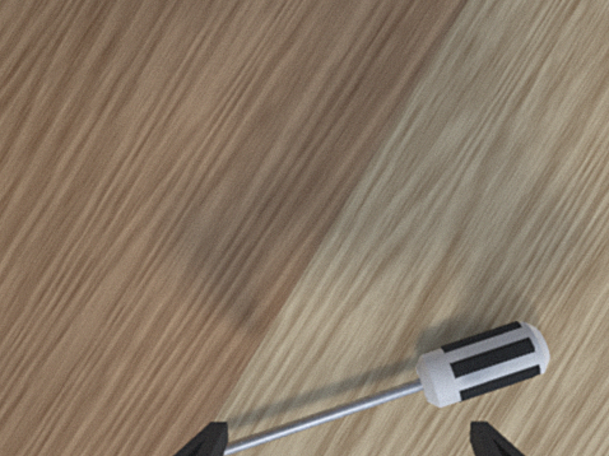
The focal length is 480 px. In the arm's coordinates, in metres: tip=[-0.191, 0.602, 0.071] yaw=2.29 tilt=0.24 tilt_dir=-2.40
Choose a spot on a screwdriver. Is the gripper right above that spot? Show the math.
Screwdriver: pixel (440, 377)
Going straight down, the gripper lands at: (349, 390)
Gap right in the picture ≈ 0.028 m
Gap up in the picture ≈ 0.010 m
Picture right, in the arm's axes = (cos(yaw), sin(yaw)) = (cos(2.29), sin(2.29)) = (-0.659, 0.752)
Picture up, in the arm's axes = (-sin(yaw), cos(yaw)) = (-0.752, -0.659)
Move = gap right × picture right + gap up × picture up = 0.028 × (-0.659, 0.752) + 0.010 × (-0.752, -0.659) = (-0.026, 0.014) m
New position = tip + move = (-0.191, 0.602) + (-0.026, 0.014) = (-0.217, 0.616) m
Length of the move = √((-0.026)² + 0.014²) = 0.030 m
Lined up (within 0.02 m)? 0.030 ≥ 0.02, so no
